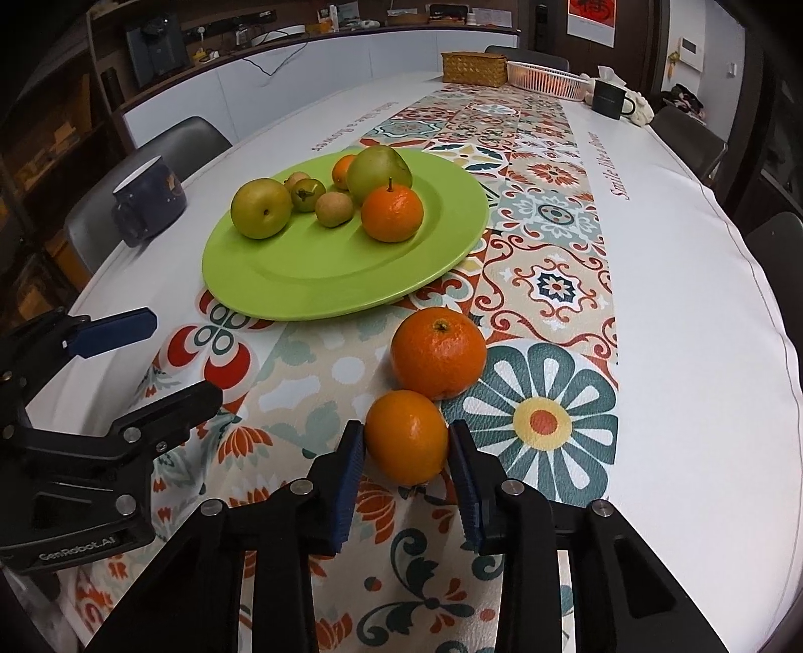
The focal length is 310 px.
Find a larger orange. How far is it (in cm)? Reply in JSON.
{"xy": [439, 350], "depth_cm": 12.2}
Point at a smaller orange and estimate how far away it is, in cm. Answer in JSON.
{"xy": [391, 214], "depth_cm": 17.7}
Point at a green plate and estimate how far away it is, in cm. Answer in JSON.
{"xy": [313, 270], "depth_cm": 19.0}
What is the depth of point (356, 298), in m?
0.156
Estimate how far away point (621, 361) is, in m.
0.146
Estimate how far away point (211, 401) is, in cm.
11.0
